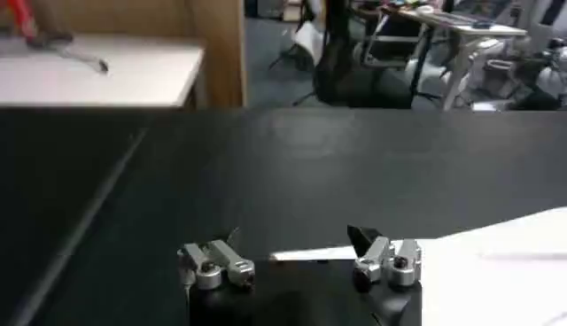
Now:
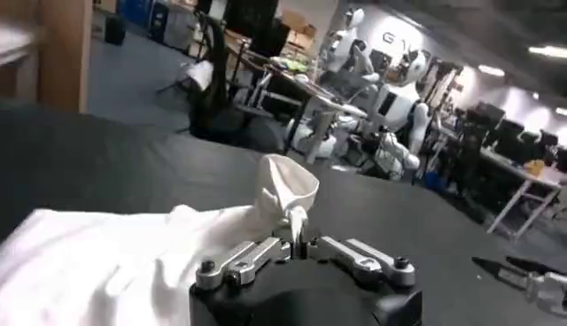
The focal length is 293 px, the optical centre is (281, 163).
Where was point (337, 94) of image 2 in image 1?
[479, 16]
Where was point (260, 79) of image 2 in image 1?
[376, 25]
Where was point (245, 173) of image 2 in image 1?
[441, 135]
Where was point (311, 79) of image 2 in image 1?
[437, 8]
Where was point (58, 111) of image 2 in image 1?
[264, 110]
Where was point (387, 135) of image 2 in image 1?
[563, 50]
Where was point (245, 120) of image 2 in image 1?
[375, 74]
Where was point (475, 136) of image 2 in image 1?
out of view
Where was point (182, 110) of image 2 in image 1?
[298, 79]
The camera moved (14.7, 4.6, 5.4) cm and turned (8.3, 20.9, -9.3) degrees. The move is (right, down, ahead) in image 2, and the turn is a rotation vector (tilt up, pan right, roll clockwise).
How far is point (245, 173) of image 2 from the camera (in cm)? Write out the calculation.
Match in image 1: (441, 135)
Lens distortion: small
With the camera's turn undone = (441, 135) rotated by (-8.3, -20.9, 9.3) degrees = (320, 194)
Parallax in x = 320 - 245 = 75 px
Pixels from centre = 320 - 281 = 39 px
Depth = (focal length * move right - pixels from centre * move ahead) / parallax = (293 * 14.7 - 39 * 5.4) / 75 = (4307.1 - 210.6) / 75 = 4096.5 / 75 = 54.6 cm
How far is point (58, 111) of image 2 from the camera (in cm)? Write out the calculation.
Match in image 1: (264, 110)
Lens distortion: small
With the camera's turn undone = (264, 110) rotated by (-8.3, -20.9, 9.3) degrees = (157, 139)
Parallax in x = 157 - 58 = 99 px
Pixels from centre = 157 - 281 = -124 px
Depth = (focal length * move right - pixels from centre * move ahead) / parallax = (293 * 14.7 - (-124) * 5.4) / 99 = (4307.1 - (-669.6)) / 99 = 4976.7 / 99 = 50.3 cm
